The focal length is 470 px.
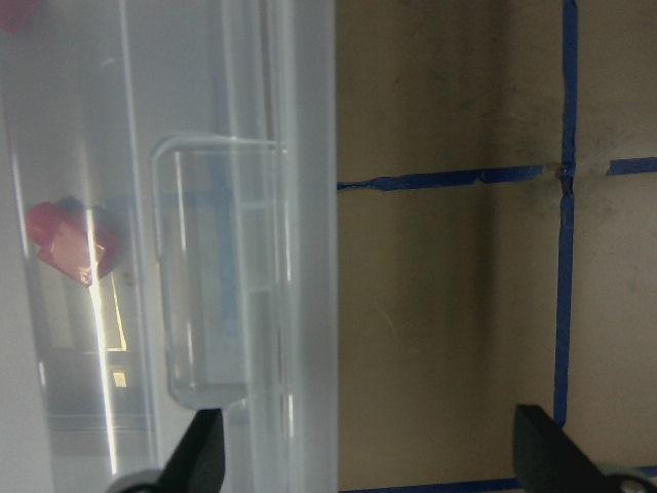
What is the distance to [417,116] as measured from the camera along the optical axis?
0.317 meters

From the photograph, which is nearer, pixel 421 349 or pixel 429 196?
pixel 429 196

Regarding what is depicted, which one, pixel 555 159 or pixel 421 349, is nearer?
pixel 555 159

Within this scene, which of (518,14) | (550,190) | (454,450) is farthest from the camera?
(454,450)

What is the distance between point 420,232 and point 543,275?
95mm

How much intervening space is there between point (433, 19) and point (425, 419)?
0.283 meters

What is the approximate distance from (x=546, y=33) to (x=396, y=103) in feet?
0.349

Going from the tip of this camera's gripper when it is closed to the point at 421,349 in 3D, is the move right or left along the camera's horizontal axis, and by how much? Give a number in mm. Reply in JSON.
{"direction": "right", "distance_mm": 53}

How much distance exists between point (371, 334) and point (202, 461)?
232 millimetres

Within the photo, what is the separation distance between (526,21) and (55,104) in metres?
0.302

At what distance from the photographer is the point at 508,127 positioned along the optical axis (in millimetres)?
319

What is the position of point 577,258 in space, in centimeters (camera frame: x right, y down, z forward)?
(17.2, 1.1, 33.7)

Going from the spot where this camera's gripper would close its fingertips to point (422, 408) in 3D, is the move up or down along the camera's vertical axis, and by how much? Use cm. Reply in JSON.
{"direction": "down", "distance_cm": 6.4}

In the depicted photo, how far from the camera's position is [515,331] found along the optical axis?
346mm

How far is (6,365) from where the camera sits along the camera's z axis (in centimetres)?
32.7

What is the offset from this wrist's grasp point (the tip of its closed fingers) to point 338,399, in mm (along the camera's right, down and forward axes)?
(-8, 54, 187)

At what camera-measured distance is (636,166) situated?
325mm

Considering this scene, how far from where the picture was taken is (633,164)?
0.325 metres

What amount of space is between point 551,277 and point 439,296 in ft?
0.265

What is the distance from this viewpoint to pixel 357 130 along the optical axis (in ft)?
1.042

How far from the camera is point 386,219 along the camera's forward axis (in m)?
0.329

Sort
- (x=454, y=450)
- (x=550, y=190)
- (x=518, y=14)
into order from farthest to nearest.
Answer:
(x=454, y=450) > (x=550, y=190) > (x=518, y=14)

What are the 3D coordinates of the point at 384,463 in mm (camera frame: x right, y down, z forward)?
(38, 169, 365)

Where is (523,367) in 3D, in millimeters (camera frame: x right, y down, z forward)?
(140, 92, 352)

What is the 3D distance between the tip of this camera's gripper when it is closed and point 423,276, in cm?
18.9

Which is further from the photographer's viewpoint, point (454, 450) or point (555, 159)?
point (454, 450)

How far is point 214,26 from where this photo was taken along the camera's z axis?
0.289 meters
